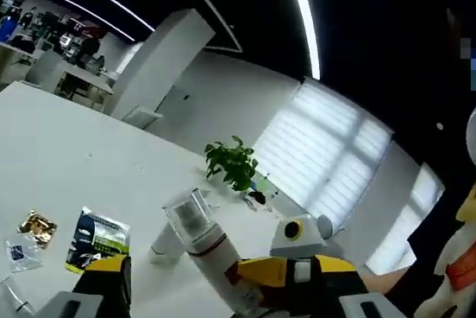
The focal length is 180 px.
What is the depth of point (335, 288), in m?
0.064
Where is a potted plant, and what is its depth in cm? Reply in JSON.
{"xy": [234, 162], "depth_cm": 110.9}
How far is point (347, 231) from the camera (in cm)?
192.1
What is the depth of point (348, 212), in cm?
198.7
